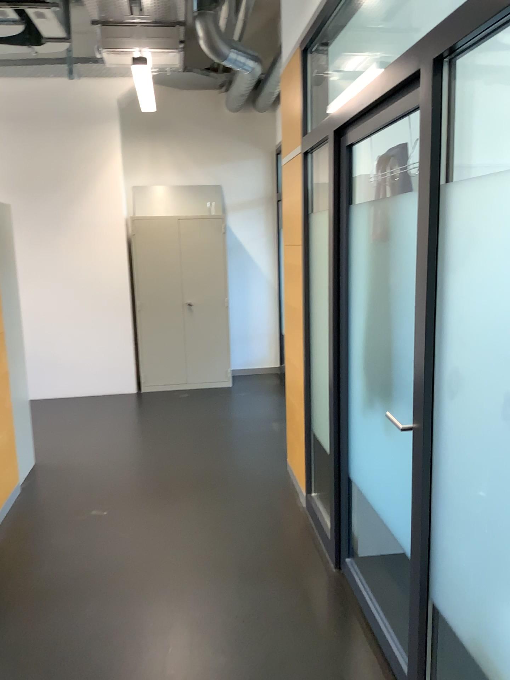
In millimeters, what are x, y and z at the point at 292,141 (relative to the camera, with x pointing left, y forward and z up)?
(-217, 3203, 1084)

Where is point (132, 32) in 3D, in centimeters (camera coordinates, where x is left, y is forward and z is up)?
(95, 443, 235)

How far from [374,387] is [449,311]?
75 cm

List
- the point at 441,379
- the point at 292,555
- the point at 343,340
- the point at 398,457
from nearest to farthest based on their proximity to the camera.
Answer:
the point at 441,379, the point at 398,457, the point at 343,340, the point at 292,555

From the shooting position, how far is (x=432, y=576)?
1.73m

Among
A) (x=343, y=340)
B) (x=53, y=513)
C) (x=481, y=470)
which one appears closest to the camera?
(x=481, y=470)

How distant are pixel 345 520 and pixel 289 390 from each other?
1092mm

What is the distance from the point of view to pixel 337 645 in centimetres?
224

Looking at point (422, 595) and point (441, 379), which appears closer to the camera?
point (441, 379)

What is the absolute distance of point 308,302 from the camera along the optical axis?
10.5 feet

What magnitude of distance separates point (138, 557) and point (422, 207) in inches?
89.9

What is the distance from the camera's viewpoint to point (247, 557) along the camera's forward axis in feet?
9.51

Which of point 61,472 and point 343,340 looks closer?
point 343,340

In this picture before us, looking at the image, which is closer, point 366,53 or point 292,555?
point 292,555

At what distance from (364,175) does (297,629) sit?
6.18ft

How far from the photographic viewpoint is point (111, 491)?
12.1 ft

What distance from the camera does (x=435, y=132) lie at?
1.53 meters

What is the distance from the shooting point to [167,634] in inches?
91.7

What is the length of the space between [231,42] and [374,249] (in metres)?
3.09

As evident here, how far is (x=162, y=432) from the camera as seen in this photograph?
4855 mm

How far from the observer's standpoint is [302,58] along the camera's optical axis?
2988 millimetres

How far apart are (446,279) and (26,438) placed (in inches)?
128

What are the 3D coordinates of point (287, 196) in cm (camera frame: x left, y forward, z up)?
(-19, 333, 80)
